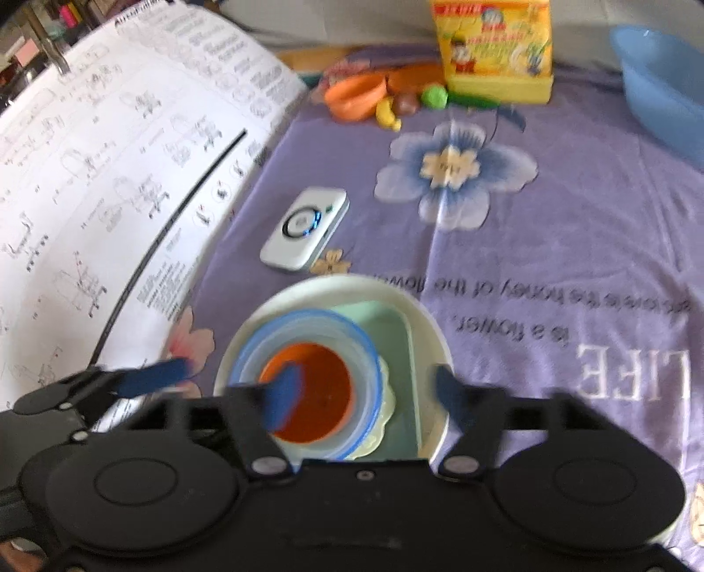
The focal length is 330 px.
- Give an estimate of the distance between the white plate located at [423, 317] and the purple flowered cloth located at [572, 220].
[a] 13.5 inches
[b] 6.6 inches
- b
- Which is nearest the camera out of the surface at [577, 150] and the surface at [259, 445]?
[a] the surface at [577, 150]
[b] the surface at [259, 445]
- b
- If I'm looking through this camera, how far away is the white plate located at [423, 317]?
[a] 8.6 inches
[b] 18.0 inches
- a
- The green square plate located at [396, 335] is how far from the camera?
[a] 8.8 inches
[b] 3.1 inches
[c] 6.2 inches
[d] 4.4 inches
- a
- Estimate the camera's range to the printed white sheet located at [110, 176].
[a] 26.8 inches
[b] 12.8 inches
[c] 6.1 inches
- b
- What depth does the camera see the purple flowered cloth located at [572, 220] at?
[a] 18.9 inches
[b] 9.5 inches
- b
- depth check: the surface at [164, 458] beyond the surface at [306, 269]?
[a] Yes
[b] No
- b
